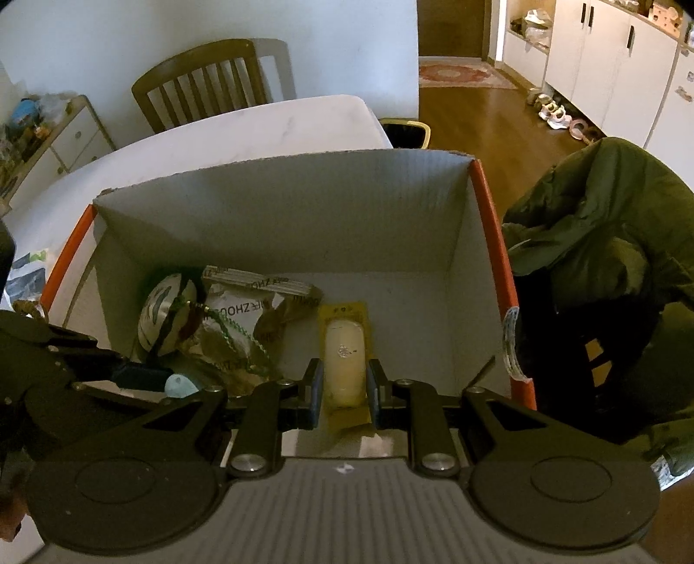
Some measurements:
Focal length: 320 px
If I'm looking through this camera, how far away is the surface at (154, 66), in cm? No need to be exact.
72 cm.
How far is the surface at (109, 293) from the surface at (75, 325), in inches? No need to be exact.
2 in.
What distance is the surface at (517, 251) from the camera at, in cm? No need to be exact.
53 cm.
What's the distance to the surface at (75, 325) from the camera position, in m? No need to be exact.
0.17 m.
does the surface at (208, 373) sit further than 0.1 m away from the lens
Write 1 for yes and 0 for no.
1
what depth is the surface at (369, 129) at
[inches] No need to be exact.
14 in.
